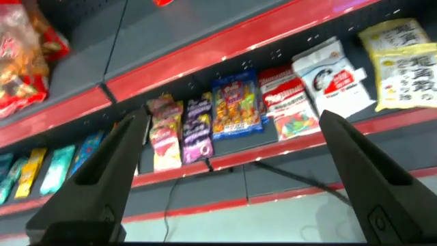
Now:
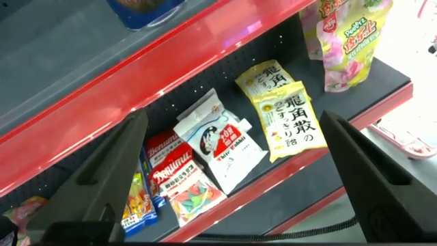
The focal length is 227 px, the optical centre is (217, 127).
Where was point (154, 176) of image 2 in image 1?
[266, 99]
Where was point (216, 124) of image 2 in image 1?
[332, 67]
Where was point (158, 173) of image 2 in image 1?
[270, 97]
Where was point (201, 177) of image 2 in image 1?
[307, 107]
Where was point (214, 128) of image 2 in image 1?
[329, 71]
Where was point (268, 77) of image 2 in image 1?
[397, 34]
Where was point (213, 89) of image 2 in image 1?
[335, 37]
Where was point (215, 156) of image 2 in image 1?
[325, 93]
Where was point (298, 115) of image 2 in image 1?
[421, 74]
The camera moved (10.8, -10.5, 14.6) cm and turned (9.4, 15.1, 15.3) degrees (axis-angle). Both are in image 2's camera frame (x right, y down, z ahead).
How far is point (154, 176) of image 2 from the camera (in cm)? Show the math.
Same point in image 1: (266, 99)
Lens distortion: small
Corrected for the turn = (266, 99) rotated by (-9.4, -15.1, -15.3) degrees = (202, 133)
Shift in x = 202 − 154 = 48 px
Pixels from centre = 202 − 217 = -15 px
Depth = (focal length × move right − pixels from centre × move ahead) ÷ shift = (227 × 10.8 − (-15) × 14.6) ÷ 48 = (2451.6 − (-219)) ÷ 48 = 2670.6 ÷ 48 = 55.6 cm
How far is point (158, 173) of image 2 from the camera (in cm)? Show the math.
Same point in image 1: (270, 97)
Lens distortion: small
Corrected for the turn = (270, 97) rotated by (-9.4, -15.1, -15.3) degrees = (205, 130)
Shift in x = 205 − 158 = 47 px
Pixels from centre = 205 − 217 = -12 px
Depth = (focal length × move right − pixels from centre × move ahead) ÷ shift = (227 × 10.8 − (-12) × 14.6) ÷ 47 = (2451.6 − (-175.2)) ÷ 47 = 2626.8 ÷ 47 = 55.9 cm
